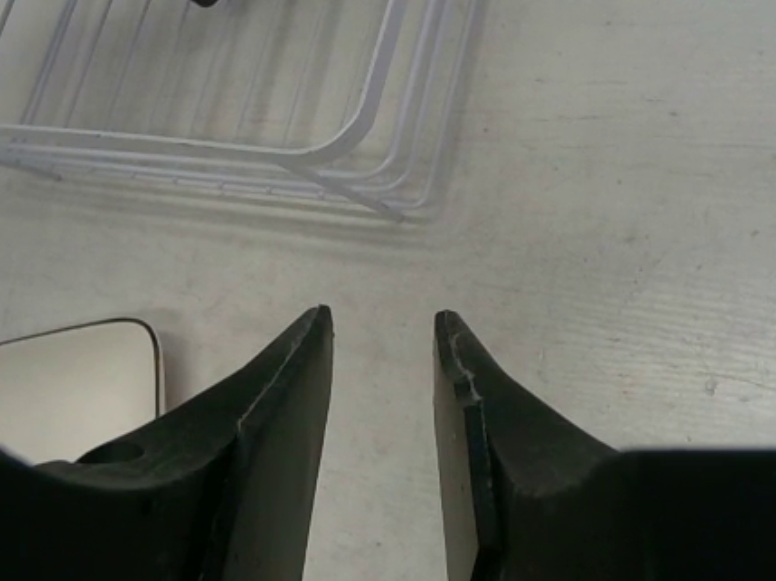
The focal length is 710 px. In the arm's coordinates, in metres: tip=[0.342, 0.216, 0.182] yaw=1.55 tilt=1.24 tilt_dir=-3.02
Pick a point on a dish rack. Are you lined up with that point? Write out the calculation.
Dish rack: pixel (312, 85)
Spot straight below the gripper: (546, 409)
Gap right in the picture ≈ -0.115 m
Gap up in the picture ≈ 0.173 m
Picture right, in the arm's axes = (cos(yaw), sin(yaw)) = (cos(1.55), sin(1.55)) = (0.021, 1.000)
Picture up, in the arm's axes = (-sin(yaw), cos(yaw)) = (-1.000, 0.021)
Move = gap right × picture right + gap up × picture up = -0.115 × (0.021, 1.000) + 0.173 × (-1.000, 0.021) = (-0.175, -0.111) m
Goal = tip + move = (0.342, 0.216) + (-0.175, -0.111) = (0.167, 0.105) m
Distance to move = √((-0.175)² + (-0.111)²) = 0.207 m
Lined up (within 0.02 m)? 0.207 ≥ 0.02, so no
